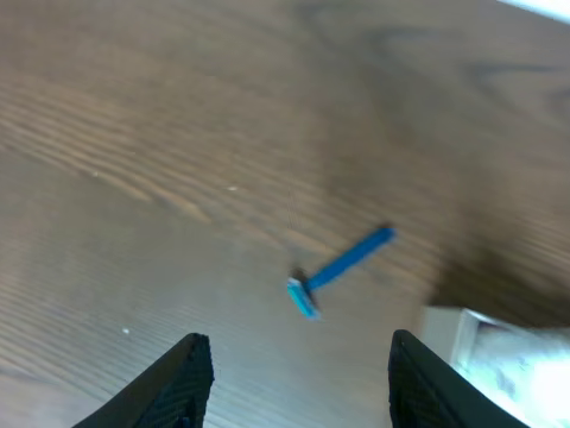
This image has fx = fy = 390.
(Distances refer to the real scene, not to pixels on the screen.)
distance the spot at pixel (420, 159) to the spot at pixel (20, 274): 40.3 centimeters.
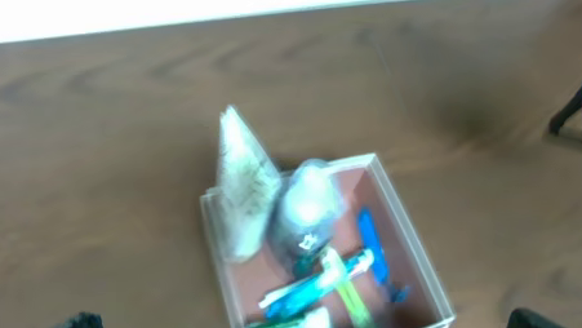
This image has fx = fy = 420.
distance the spot at pixel (79, 5) to the spot at pixel (1, 274): 37.6 centimeters.
